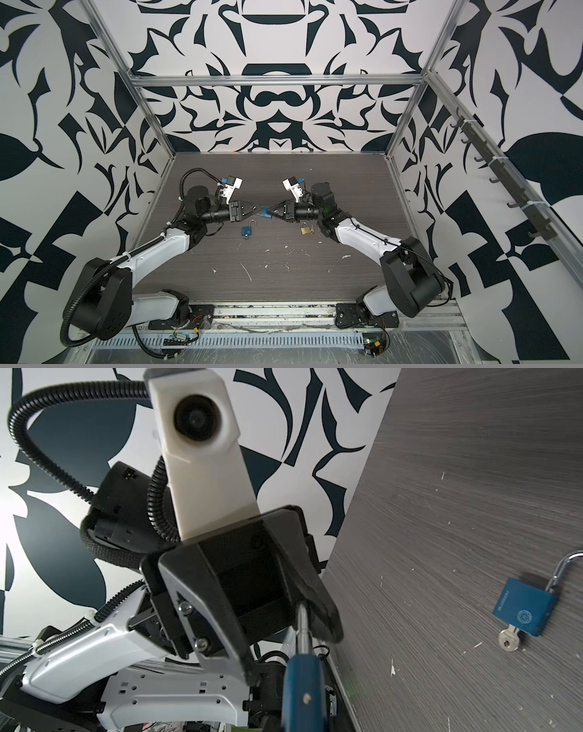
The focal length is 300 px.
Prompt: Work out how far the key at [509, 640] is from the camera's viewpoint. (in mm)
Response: Roughly 241 mm.

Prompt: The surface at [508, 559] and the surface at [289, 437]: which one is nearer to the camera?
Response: The surface at [508, 559].

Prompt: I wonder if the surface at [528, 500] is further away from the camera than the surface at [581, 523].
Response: Yes.

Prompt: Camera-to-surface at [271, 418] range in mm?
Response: Roughly 623 mm.

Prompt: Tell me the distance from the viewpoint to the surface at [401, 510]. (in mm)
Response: Roughly 450 mm.

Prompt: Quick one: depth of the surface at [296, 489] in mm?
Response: Roughly 681 mm.

